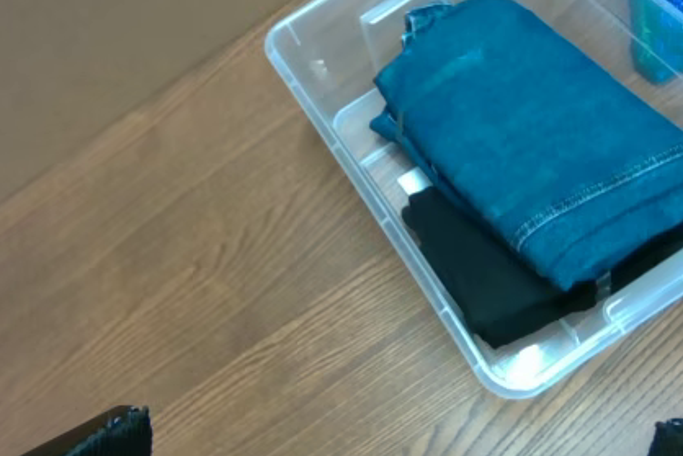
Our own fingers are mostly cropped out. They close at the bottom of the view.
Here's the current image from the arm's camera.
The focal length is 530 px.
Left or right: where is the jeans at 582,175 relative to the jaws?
right
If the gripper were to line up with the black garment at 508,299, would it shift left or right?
right
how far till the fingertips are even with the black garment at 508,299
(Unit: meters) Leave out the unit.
0.278
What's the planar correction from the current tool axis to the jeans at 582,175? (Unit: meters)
right by 0.134, down by 0.053
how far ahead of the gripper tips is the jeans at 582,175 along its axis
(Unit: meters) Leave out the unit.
0.311
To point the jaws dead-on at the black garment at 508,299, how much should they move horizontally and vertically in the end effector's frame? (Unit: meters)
right by 0.080, down by 0.141
